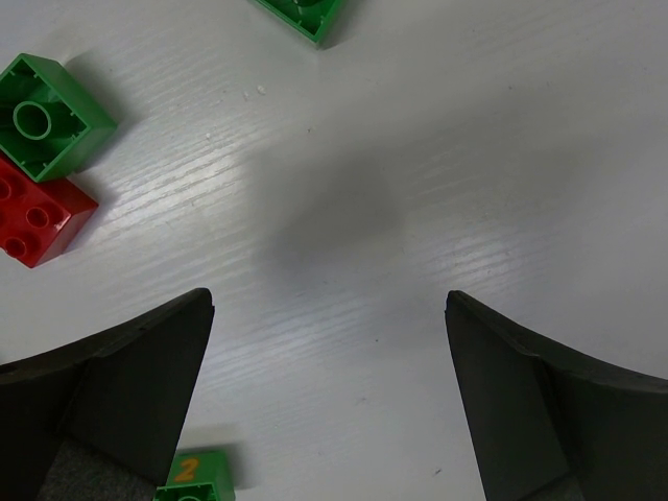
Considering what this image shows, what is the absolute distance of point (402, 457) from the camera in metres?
0.218

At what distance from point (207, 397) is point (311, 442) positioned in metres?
0.059

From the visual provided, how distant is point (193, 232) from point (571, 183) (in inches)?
6.53

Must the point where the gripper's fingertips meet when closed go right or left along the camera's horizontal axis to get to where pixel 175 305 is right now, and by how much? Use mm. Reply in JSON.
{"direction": "left", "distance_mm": 45}

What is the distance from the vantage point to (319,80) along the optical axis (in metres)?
0.162

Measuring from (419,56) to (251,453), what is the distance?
207mm

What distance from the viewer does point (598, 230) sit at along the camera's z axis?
0.182 meters

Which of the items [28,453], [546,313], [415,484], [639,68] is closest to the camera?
[28,453]

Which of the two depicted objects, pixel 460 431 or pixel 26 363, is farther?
pixel 460 431

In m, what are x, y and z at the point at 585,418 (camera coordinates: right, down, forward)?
(0.038, 0.027, 0.064)

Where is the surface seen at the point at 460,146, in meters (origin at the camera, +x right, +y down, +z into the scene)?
(0.049, -0.042, 0.171)

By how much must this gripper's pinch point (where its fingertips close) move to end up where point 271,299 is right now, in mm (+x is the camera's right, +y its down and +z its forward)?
(-27, 5, 40)

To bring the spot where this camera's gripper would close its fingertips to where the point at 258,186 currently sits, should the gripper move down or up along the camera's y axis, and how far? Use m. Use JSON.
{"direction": "up", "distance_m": 0.045}

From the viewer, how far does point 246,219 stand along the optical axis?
7.02 inches

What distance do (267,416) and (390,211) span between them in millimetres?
122

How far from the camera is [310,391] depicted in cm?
20.4

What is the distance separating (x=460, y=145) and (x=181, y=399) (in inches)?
5.53

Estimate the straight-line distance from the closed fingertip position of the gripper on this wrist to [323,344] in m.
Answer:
0.055

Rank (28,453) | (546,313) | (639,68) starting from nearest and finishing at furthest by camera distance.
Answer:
1. (28,453)
2. (639,68)
3. (546,313)

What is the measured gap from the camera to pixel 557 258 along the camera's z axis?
0.609ft

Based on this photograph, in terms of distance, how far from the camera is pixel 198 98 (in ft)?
0.537

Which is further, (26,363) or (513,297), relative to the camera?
(513,297)

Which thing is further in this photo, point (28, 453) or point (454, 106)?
point (454, 106)

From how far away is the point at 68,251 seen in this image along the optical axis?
0.181m

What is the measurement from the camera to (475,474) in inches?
8.74

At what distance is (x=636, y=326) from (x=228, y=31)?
0.743 feet

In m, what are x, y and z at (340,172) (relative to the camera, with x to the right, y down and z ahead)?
(-0.001, -0.032, 0.173)
